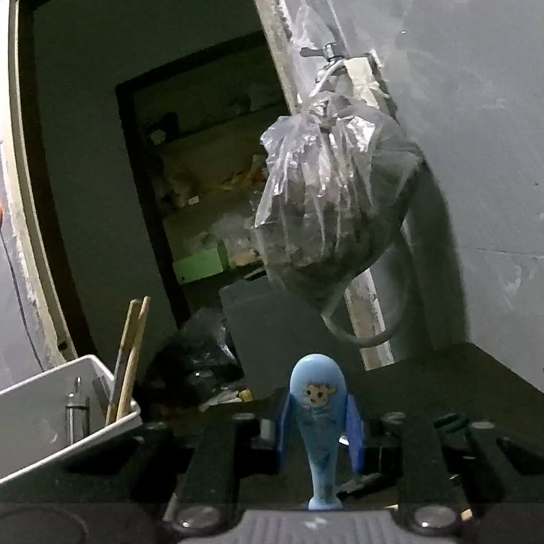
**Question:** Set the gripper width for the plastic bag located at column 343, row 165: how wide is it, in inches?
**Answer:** 7.7

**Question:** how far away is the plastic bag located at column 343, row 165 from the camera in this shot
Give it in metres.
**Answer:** 0.456

